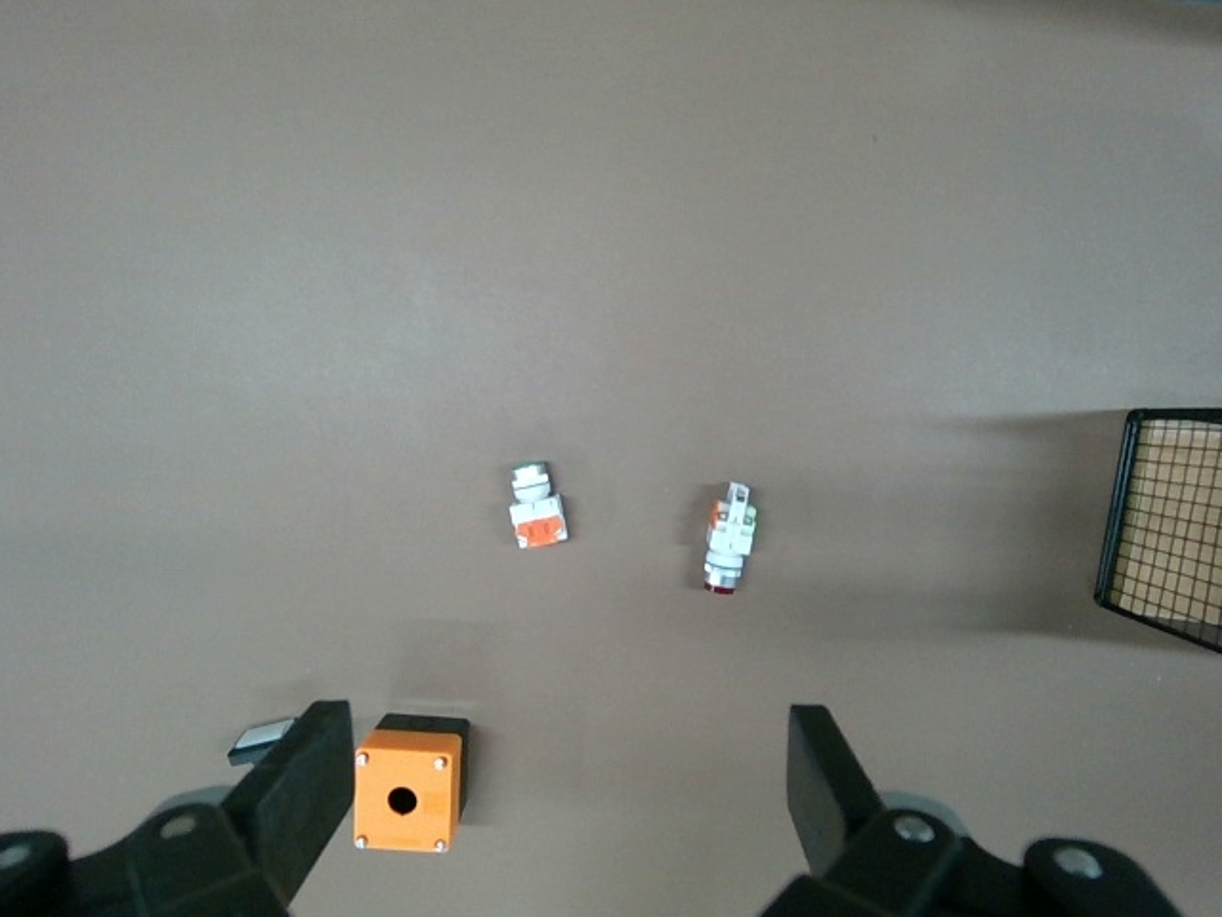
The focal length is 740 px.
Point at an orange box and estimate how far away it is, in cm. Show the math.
Position in the image: (409, 801)
Opposite edges: (406, 848), (413, 717)
Size in the image = sqrt((413 - 406)^2 + (848 - 717)^2) = 131 px
True size: about 9.5 cm
Depth = focal length * true size / size in the image = 740 * 9.5 / 131 = 53.7 cm
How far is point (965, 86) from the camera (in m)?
0.56
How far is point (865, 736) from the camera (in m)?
0.60
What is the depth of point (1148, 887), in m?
0.09
